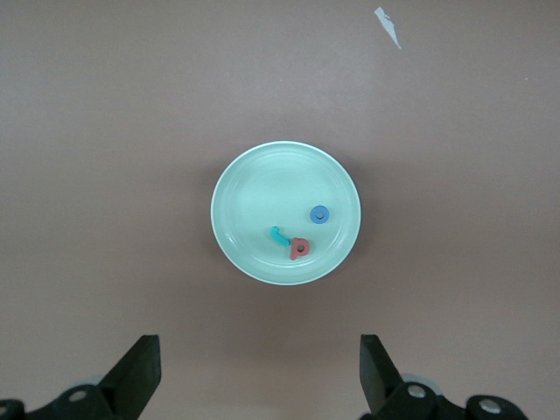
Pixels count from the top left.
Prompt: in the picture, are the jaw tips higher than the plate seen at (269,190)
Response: no

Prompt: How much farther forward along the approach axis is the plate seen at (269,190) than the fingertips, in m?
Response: 0.305 m

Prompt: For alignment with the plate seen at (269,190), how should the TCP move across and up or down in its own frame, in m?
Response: left 0.009 m, up 0.068 m

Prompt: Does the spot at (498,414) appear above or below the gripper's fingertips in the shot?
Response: below

